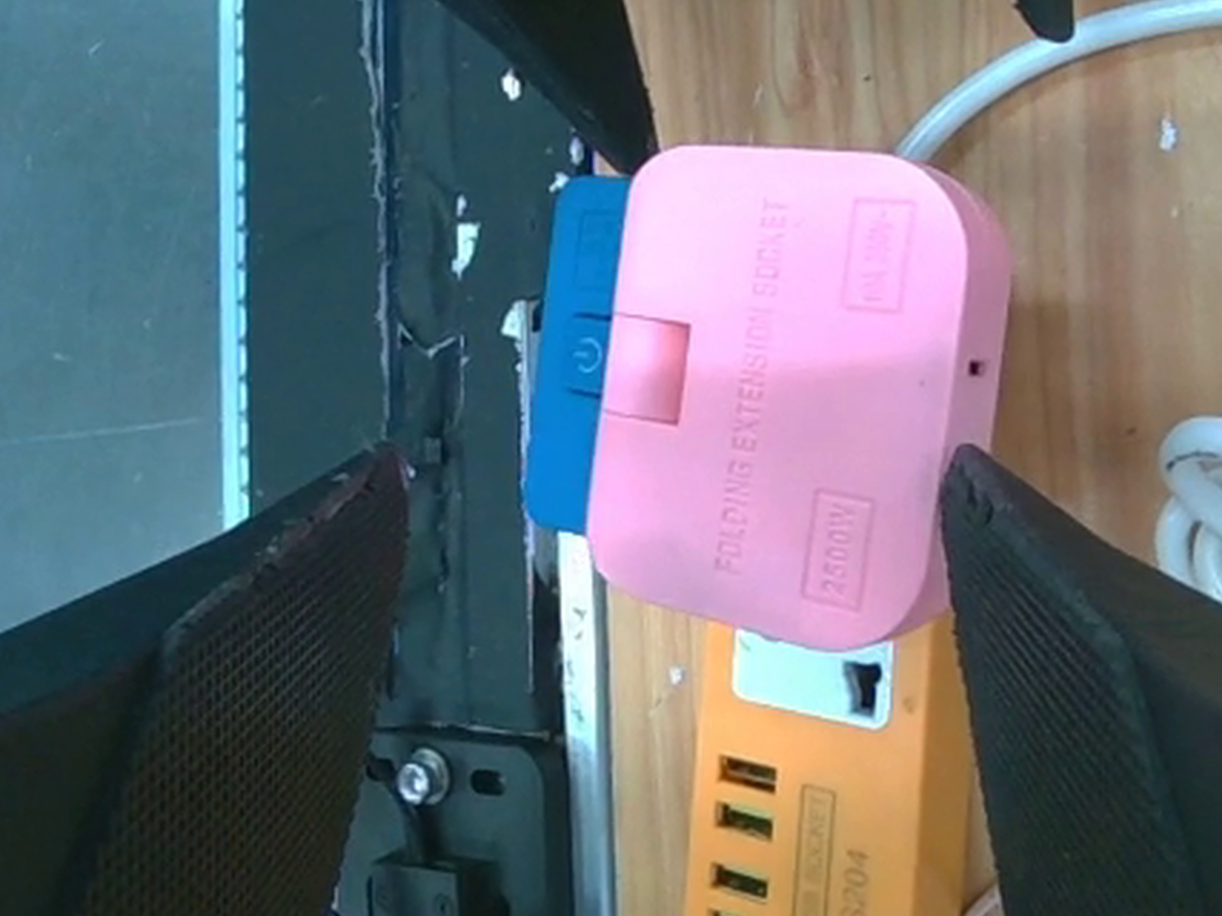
Input: Length of the straight line joining the orange power strip at [828, 794] and the pink adapter at [811, 284]? Report lengths in centimeters.
Output: 12.3
Input: Exceeds 2.3 cm in width: the pink adapter at [811, 284]?
Output: Yes
Input: Find the depth of the orange power strip at [828, 794]. Report lengths in centimeters.
Output: 23.8
